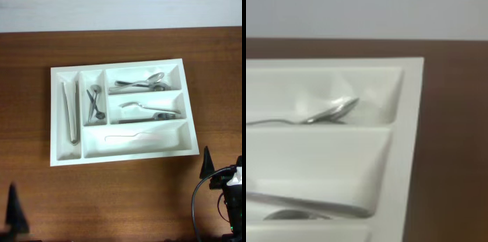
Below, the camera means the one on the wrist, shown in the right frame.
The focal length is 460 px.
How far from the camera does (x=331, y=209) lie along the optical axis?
353 mm

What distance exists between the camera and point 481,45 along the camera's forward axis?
0.589 m

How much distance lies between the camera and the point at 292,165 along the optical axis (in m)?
0.387

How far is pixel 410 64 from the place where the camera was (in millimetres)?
441

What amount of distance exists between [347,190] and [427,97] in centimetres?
16.0

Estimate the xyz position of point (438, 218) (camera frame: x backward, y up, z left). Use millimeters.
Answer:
(-338, -73, -54)

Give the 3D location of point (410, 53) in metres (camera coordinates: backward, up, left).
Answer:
(-0.584, 0.087, -0.058)

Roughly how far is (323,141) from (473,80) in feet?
0.712

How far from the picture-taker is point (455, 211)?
0.341 m

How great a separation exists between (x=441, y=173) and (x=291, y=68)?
186mm

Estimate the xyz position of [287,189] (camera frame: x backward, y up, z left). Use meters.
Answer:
(-0.386, -0.054, 0.060)

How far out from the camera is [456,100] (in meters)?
0.477

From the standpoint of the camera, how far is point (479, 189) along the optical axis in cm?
35.8

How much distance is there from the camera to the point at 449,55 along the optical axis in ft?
1.873

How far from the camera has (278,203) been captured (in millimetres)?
368
